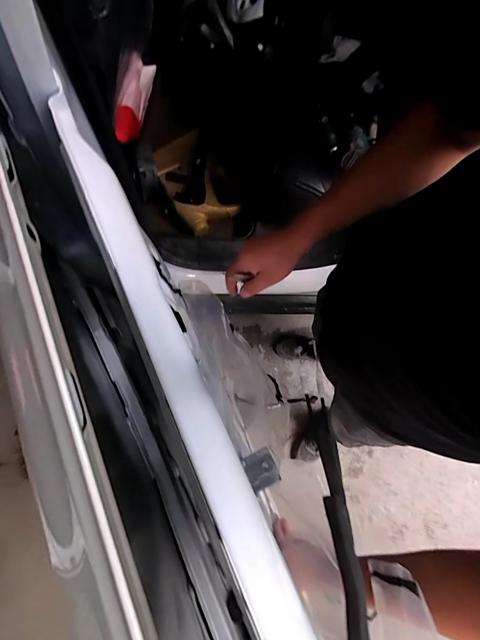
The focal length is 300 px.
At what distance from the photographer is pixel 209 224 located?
94.1 cm

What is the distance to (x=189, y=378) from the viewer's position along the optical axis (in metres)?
0.165

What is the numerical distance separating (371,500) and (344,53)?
4.892 ft

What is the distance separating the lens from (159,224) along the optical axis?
93.4 cm

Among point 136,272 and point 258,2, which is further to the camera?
point 258,2

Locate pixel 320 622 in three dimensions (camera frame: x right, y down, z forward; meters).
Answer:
(0.089, 0.335, 0.332)

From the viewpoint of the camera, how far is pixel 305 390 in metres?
1.275

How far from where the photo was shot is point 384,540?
118.5cm

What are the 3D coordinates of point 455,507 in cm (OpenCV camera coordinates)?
(86.2, 74.7, 119.7)

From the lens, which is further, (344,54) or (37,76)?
(344,54)

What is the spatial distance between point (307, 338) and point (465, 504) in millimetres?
905

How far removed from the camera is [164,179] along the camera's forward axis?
1040mm

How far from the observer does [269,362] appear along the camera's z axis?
4.258 ft

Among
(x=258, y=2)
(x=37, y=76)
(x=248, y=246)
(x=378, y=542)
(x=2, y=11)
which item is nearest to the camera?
(x=2, y=11)

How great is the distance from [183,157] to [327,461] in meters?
1.030

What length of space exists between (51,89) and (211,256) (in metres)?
0.720

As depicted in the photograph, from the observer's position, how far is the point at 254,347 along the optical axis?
1310 millimetres

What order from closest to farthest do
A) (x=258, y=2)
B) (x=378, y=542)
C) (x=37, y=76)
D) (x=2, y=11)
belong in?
(x=2, y=11), (x=37, y=76), (x=258, y=2), (x=378, y=542)

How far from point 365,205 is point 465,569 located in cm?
42.1

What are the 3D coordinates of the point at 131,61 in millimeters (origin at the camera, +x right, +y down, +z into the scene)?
(-215, -511, 594)

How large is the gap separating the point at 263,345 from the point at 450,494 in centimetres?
96.1

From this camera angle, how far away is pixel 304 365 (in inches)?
51.20

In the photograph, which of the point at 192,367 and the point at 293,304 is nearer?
the point at 192,367
